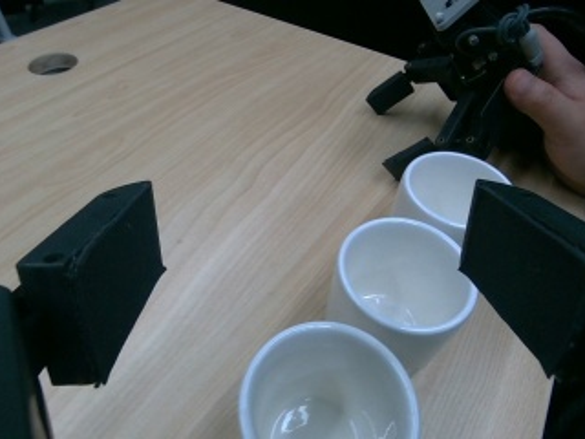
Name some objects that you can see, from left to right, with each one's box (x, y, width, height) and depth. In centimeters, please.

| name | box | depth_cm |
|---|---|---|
| white ceramic cup | [239, 322, 180, 117] | 17.9 |
| white ceramic cup | [325, 218, 152, 157] | 21.2 |

